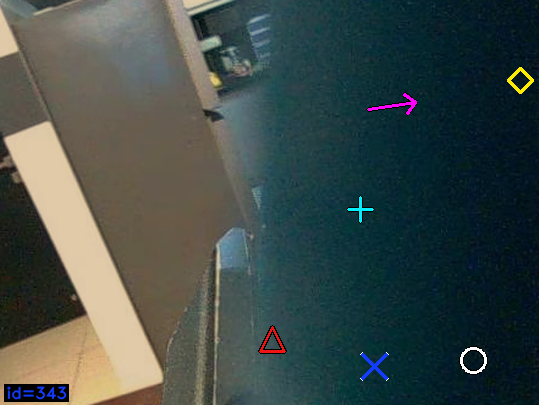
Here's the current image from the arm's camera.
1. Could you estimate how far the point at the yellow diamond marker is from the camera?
It's 4.5 centimeters away.
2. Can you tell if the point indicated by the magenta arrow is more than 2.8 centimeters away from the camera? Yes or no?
Yes.
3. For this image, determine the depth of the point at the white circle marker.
It's about 5.5 centimeters away.
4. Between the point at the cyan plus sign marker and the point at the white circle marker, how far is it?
Around 2.0 centimeters.
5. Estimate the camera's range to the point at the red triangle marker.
7.0 centimeters from the camera.
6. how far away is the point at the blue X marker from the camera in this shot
Roughly 5.6 centimeters.
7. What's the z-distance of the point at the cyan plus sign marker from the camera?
5.3 centimeters.
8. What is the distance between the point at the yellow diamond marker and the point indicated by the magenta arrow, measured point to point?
About 1.0 centimeters.
